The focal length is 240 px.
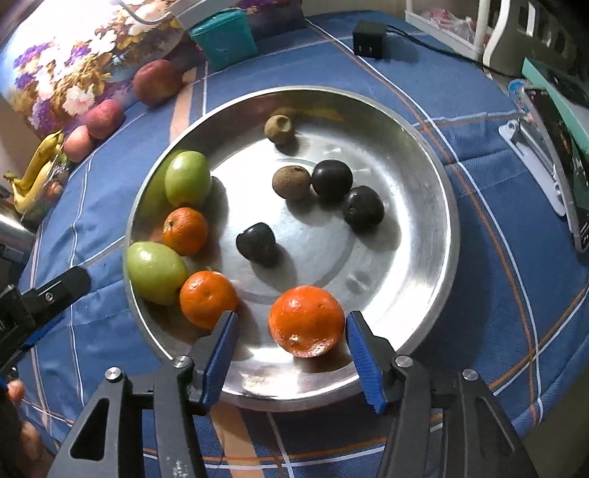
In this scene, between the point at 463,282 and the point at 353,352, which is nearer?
the point at 353,352

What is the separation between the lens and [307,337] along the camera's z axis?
0.352 ft

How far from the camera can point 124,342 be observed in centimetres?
15.8

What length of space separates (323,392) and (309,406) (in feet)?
0.033

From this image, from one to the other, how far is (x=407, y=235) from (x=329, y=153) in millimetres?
88

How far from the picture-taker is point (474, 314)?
0.117 meters

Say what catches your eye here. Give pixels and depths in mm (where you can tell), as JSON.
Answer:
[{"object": "round metal tray", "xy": [439, 190], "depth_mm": 122}, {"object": "black adapter", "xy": [368, 39]}, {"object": "large orange", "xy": [306, 320], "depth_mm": 107}, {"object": "white clip", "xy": [531, 159]}]

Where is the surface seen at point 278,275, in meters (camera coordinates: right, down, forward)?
(-0.010, 0.024, 0.154)

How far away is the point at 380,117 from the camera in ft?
0.492

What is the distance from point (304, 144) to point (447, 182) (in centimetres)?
11.6

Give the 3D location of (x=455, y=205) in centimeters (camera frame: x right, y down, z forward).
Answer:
(9.3, -2.1, 11.4)

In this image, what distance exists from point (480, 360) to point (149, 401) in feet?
0.589

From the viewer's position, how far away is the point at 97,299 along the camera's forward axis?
0.592 ft

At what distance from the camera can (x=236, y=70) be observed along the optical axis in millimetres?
260

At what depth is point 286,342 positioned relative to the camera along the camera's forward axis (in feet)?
0.366

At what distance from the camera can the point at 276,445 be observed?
110 millimetres

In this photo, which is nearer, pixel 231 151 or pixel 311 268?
pixel 311 268

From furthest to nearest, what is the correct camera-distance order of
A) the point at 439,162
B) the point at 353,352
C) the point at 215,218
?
the point at 215,218, the point at 439,162, the point at 353,352
